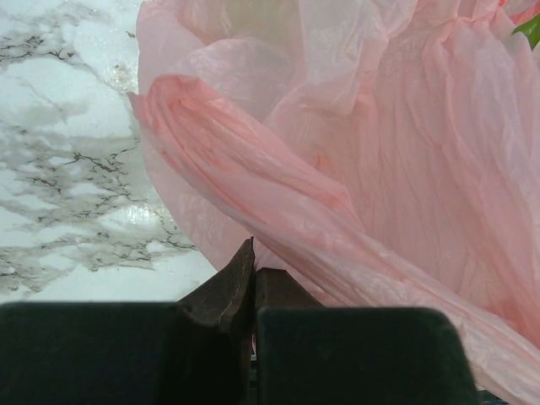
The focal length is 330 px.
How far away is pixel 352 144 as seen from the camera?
24.4 cm

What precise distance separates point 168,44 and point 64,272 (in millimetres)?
184

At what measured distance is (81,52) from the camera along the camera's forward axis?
213 millimetres

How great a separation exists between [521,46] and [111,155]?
12.00 inches

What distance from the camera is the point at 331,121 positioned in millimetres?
236

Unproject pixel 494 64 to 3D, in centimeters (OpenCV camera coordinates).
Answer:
(15.9, -10.2, 23.5)

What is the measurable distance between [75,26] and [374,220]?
0.793 feet

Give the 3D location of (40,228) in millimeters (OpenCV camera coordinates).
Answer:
(-169, 16, 239)

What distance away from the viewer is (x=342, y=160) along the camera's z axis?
0.244 meters

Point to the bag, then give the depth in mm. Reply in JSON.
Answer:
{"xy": [380, 153], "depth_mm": 247}

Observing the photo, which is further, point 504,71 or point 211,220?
point 504,71

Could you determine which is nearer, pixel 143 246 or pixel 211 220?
pixel 211 220

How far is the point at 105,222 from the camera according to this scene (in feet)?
0.801

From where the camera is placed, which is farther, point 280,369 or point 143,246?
point 143,246

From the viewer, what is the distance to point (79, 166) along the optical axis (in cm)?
23.1

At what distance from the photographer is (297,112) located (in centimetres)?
22.6

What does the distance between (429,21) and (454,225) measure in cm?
14.9

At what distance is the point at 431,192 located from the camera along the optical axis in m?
0.248
